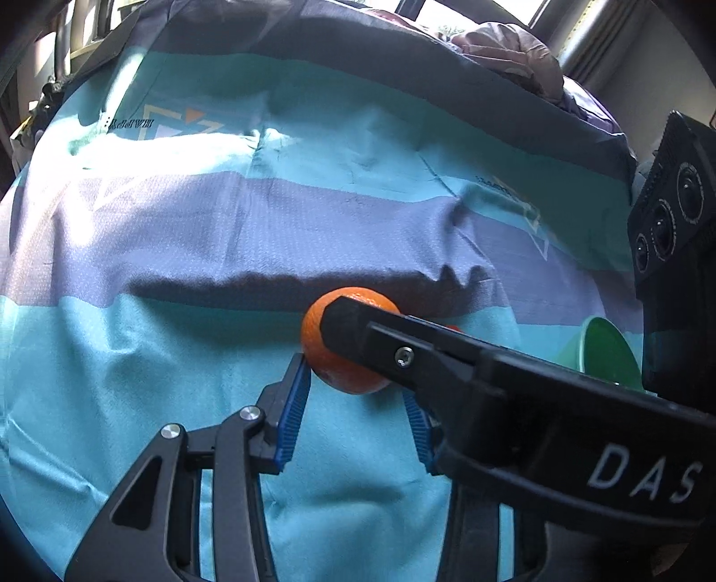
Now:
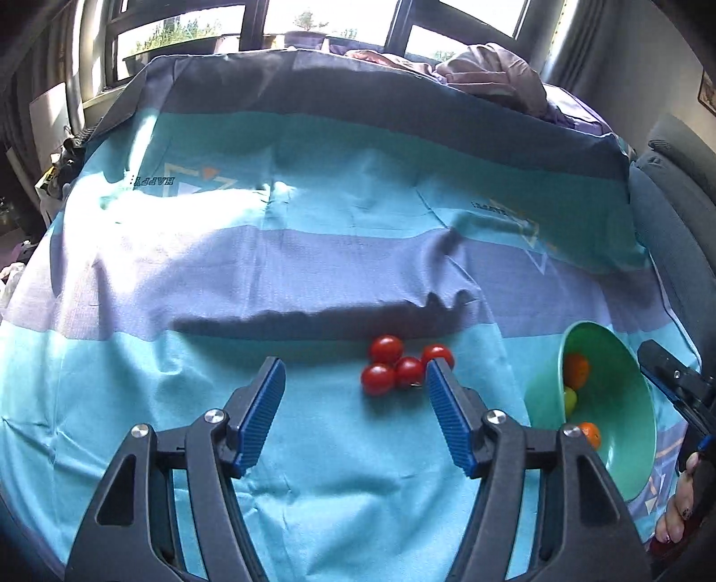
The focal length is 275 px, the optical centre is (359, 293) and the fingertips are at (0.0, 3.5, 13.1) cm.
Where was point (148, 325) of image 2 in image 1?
[103, 287]
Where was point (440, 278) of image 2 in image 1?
[451, 250]
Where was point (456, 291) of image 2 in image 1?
[470, 267]
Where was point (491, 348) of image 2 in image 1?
[506, 334]
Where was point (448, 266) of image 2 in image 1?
[458, 238]
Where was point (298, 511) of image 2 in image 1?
[286, 526]
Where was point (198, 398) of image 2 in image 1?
[157, 385]
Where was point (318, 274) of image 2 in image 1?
[312, 232]
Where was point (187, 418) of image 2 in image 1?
[147, 411]
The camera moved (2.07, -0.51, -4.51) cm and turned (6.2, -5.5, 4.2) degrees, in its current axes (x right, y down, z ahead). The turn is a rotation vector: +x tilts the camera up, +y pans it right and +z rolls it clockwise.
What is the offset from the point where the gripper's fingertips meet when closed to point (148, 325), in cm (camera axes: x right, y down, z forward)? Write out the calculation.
Match in image 1: (103, 287)
Lens distortion: too large to triangulate
Depth by eye ≈ 19.3 cm
Right of the camera ≈ -19.0 cm
Down from the camera ≈ 2.9 cm
From the fingertips = (right, down, depth) − fingertips = (-19.0, 2.9, 19.3) − (0.0, 3.5, 13.1) = (-19.0, -0.6, 6.2) cm
Would closing now pinch that exact spot? no
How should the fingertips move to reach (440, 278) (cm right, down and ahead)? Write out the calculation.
Match in image 1: (451, 250)
Lens distortion: small
Corrected for the turn = (451, 250) rotated by (-6.2, 5.5, -4.2) degrees = (478, 271)
Disparity in x = 478 − 440 = 38 px
Pixels from centre = 478 − 359 = 119 px
Depth = (focal length × move right − pixels from centre × move ahead) / disparity = (275 × 2.07 − 119 × (-4.51)) / 38 = (569.25 − (-536.69)) / 38 = 1105.94 / 38 = 29.1 cm
Right of the camera ≈ 8.9 cm
Down from the camera ≈ -1.6 cm
From the fingertips = (right, down, depth) − fingertips = (8.9, -1.6, 29.1) − (0.0, 3.5, 13.1) = (8.9, -5.1, 16.0) cm
Would closing now pinch that exact spot? no
